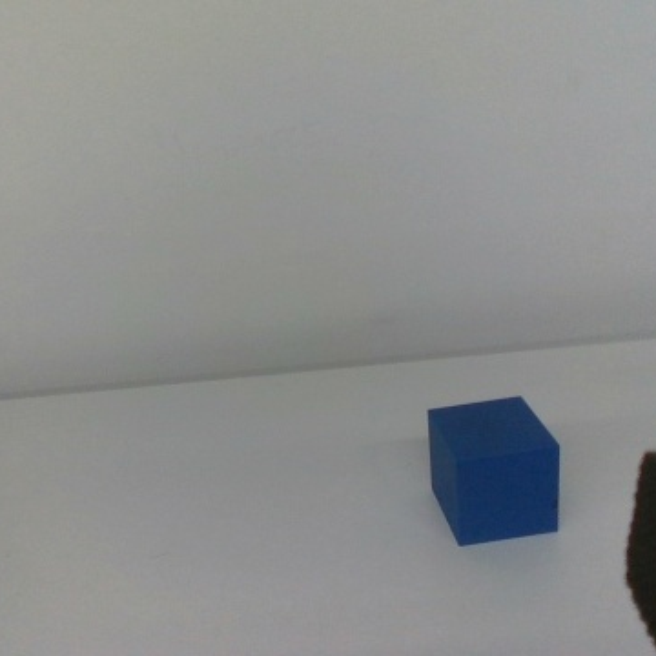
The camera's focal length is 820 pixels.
does the blue cube located at x=491, y=469 fall within 100 millimeters of gripper tips
True or false? -> false
